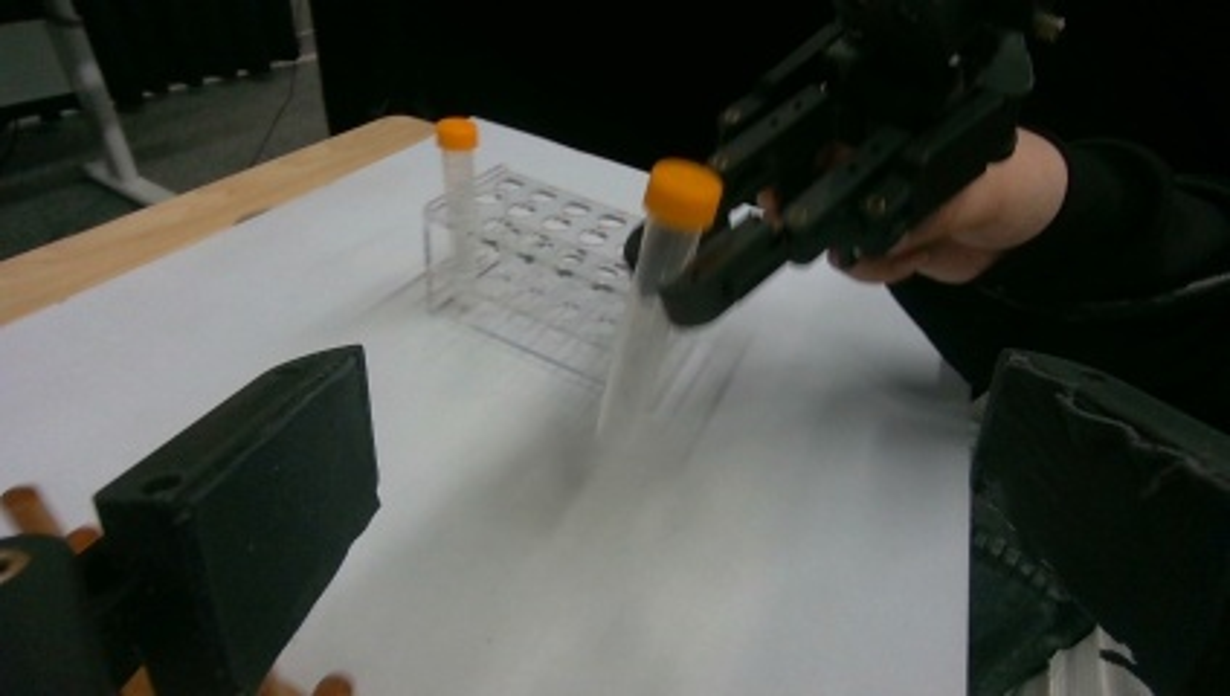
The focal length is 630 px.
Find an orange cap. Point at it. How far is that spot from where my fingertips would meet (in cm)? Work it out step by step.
Where the fingertips would meet: pixel (668, 390), depth ≈ 11.4 cm
Orange cap: pixel (686, 184), depth ≈ 17.5 cm
Forward = object depth - fingertip depth = 17.5 - 11.4 = 6.1 cm
Right of the fingertips ≈ 1.0 cm
Down from the fingertips ≈ -5.3 cm
Total distance = sqrt(forward^2 + right^2 + down^2) = sqrt(6.1^2 + 1.0^2 + (-5.3)^2) = 8.1 cm
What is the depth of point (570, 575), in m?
0.271
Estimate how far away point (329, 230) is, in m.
0.452
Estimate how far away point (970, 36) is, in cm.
18.5
